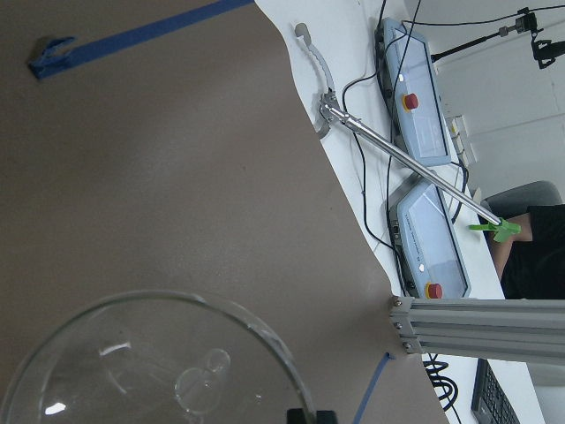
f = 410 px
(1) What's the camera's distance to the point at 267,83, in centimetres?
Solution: 37.0 centimetres
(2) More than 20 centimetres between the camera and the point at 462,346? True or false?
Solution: true
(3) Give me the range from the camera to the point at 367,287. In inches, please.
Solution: 17.8 inches
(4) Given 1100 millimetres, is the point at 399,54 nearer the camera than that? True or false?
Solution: true
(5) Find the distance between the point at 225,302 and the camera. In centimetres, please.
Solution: 29.8 centimetres
